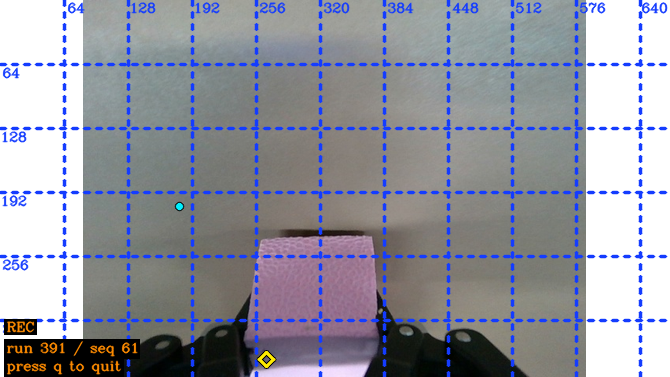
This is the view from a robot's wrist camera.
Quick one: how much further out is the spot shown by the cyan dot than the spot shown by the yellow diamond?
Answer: Approximately 5.5 cm
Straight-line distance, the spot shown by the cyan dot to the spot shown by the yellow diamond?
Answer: Approximately 10.2 cm
